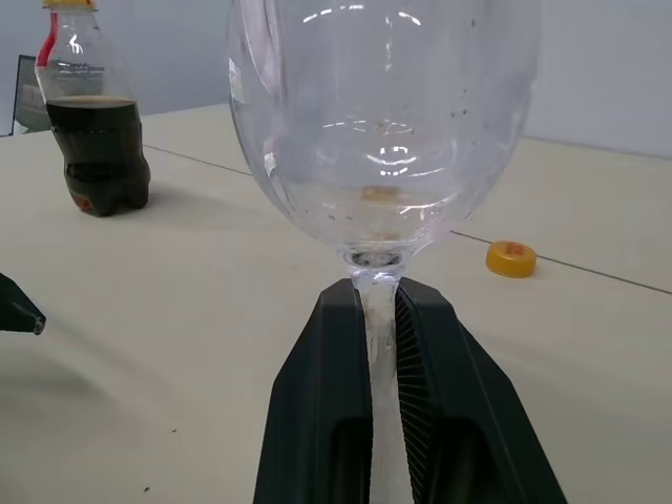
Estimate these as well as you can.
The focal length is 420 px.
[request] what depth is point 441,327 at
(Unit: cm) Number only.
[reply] 7.2
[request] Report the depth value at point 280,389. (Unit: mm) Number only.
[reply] 65
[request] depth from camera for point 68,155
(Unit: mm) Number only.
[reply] 307
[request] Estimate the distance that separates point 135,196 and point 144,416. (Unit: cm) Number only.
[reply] 22.1
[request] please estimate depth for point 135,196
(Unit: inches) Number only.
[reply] 13.2
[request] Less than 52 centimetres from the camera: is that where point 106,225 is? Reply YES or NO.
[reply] YES.
